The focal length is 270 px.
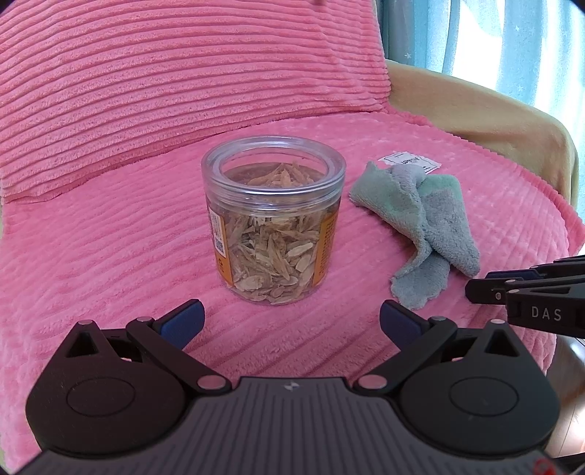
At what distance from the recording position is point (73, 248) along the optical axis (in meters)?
0.216

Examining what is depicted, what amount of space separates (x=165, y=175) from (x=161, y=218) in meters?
0.105

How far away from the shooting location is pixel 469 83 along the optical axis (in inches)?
19.37

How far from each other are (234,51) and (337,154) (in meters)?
0.354

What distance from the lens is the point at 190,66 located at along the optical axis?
34.4 cm

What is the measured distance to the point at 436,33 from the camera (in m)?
0.567

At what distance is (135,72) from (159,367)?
16.20 inches

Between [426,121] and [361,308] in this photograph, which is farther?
[426,121]

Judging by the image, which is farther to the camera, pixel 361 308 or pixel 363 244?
pixel 363 244

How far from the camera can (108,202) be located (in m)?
0.278

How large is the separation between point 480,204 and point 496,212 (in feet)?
0.090

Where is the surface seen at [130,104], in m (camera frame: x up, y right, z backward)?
(0.201, -0.243, -0.316)

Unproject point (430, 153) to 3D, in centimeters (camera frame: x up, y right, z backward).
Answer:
(15.3, 24.6, -42.9)

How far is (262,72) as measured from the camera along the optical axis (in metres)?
0.426

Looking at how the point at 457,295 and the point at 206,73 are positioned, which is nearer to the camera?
the point at 457,295

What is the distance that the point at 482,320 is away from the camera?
173 millimetres

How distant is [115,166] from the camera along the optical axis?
35.5 centimetres

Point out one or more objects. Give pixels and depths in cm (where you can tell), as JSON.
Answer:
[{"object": "pink blanket", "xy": [110, 237], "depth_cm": 23.1}, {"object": "back cushion", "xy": [165, 72], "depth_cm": 32.7}, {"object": "clear plastic jar", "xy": [273, 220]}]
